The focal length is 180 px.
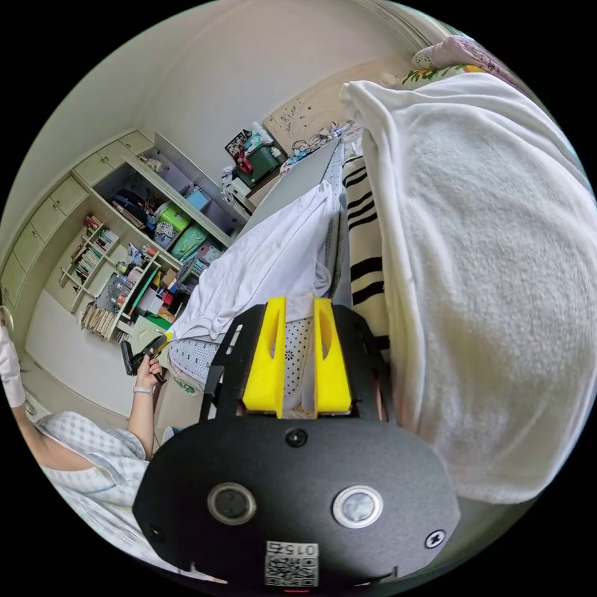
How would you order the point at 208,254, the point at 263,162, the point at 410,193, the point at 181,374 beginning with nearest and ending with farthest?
the point at 410,193 → the point at 181,374 → the point at 263,162 → the point at 208,254

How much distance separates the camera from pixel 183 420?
1.308 meters

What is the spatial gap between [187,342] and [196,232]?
2.560 meters

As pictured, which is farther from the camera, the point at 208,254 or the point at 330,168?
the point at 208,254

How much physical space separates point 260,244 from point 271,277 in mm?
172

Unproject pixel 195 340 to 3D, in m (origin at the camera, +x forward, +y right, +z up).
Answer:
(0.401, -0.272, -0.096)

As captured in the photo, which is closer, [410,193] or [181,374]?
[410,193]

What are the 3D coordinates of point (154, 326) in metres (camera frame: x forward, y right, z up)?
(1.739, -1.825, -0.292)

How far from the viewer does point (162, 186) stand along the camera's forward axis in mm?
1701

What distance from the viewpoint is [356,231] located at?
0.168 meters

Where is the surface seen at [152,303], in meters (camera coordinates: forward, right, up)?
(1.960, -2.084, -0.007)

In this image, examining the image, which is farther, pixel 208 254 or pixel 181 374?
pixel 208 254

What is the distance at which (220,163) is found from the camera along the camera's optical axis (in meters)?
2.009

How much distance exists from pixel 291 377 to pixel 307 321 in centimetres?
7.4

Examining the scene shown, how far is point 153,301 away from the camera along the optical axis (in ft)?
6.499

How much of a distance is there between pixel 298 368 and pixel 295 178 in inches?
39.70

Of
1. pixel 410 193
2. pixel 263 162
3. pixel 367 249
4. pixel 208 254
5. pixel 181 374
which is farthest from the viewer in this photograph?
pixel 208 254

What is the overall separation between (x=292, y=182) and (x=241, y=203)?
1.647 m

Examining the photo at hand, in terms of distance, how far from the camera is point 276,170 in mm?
1740

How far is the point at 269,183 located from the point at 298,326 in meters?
2.072

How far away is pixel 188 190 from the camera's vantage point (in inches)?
89.83

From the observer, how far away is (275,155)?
1.713 m

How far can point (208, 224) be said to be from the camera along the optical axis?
232.2 cm
